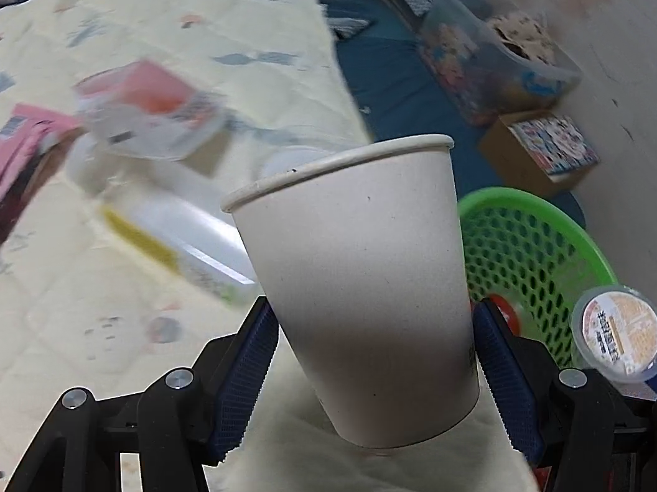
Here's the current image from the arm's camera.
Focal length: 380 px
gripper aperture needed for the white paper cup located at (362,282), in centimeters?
Around 5.3cm across.
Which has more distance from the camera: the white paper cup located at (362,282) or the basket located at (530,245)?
The basket is more distant.
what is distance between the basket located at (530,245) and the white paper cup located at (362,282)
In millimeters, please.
Just about 440mm.
